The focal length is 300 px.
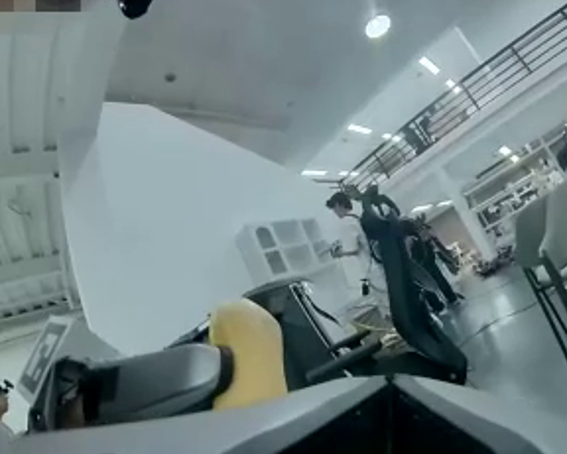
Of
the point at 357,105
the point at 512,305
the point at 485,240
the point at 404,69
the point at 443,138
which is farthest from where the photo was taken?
the point at 357,105

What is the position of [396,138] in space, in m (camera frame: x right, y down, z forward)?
(2.381, -1.996, 6.052)

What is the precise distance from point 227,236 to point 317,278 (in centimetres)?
101.8

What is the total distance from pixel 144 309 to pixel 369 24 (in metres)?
5.47

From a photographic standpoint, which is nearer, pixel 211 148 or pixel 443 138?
pixel 211 148

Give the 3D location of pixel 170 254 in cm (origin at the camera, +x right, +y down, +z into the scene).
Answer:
(-96.9, 22.7, 264.5)

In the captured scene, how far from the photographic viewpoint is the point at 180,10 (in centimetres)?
431.4

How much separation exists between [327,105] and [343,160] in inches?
54.65

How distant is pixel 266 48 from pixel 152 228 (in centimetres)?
435.1

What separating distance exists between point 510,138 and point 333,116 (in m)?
4.22

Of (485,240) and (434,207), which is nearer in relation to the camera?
(485,240)

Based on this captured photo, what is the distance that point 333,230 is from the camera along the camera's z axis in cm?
376.6

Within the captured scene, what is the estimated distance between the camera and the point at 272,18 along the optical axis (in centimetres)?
479.9

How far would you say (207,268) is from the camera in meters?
2.79

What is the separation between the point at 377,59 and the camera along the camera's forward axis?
5.73 metres

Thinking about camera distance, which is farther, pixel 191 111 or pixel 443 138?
pixel 191 111

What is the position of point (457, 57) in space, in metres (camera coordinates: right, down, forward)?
(3.271, -3.576, 4.837)

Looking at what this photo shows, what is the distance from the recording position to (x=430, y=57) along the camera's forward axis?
5230 mm

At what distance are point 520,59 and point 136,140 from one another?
6.09 metres

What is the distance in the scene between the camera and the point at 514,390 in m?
1.04

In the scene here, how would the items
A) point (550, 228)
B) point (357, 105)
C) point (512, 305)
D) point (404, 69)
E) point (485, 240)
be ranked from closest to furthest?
point (550, 228), point (512, 305), point (485, 240), point (404, 69), point (357, 105)

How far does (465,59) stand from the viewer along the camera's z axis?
186.37 inches

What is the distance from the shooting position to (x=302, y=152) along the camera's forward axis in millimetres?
7810
